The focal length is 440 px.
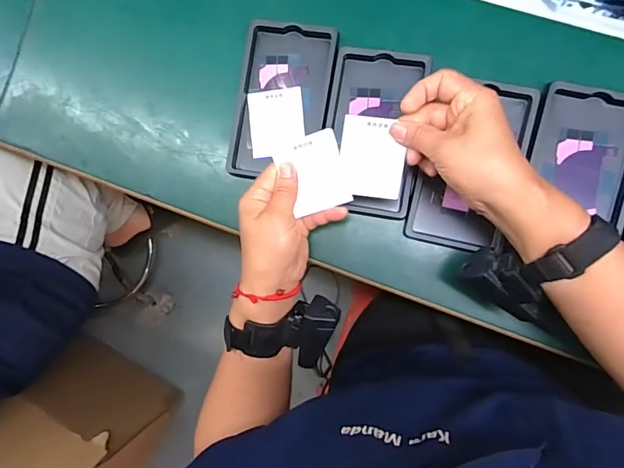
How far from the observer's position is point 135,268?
3.596 ft

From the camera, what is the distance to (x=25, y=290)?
654 mm

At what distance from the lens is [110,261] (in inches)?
43.24

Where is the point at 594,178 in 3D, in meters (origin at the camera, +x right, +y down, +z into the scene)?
(0.265, -0.052, 0.415)

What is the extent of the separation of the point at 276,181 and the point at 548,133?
0.259m

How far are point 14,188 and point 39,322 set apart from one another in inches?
8.31

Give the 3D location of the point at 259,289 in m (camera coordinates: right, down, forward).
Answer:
(-0.044, 0.047, 0.370)

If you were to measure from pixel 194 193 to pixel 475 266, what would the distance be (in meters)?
0.288

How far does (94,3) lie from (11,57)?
11.4cm

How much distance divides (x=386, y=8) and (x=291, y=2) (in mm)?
99

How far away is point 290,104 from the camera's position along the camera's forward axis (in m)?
0.451

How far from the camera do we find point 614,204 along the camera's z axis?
407mm

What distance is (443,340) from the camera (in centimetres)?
51.4

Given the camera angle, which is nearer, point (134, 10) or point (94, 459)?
point (134, 10)

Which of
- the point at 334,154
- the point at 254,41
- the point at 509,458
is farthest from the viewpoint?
the point at 254,41

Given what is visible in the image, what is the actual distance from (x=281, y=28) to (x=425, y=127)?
0.637 feet

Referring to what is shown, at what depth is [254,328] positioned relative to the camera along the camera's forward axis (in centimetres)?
38.7

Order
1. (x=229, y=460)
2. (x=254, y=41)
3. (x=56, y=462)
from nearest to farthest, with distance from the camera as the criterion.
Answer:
(x=229, y=460) < (x=254, y=41) < (x=56, y=462)

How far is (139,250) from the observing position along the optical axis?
3.571ft

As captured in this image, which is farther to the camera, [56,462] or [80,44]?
[56,462]

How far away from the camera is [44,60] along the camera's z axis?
48.4 cm

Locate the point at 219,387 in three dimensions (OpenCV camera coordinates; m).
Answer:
(-0.088, 0.146, 0.413)

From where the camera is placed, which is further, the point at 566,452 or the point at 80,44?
the point at 80,44
